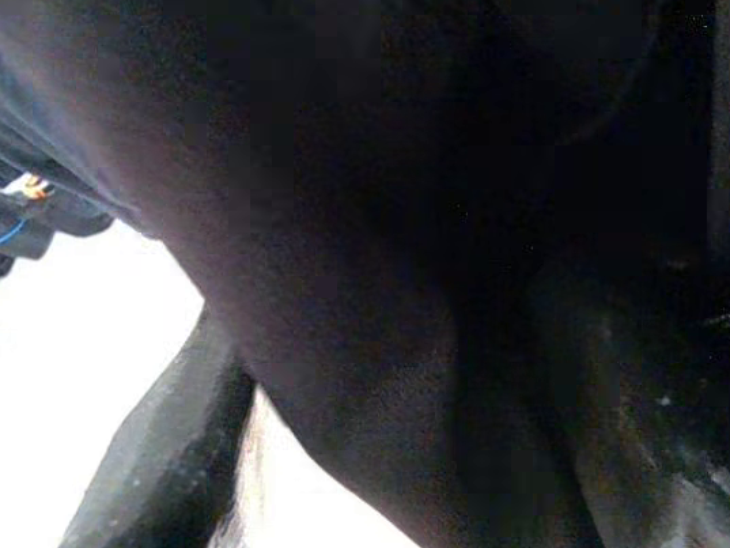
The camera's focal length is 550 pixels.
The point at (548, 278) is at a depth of 73 mm.
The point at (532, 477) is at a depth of 72 mm.
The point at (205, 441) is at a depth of 56 mm.
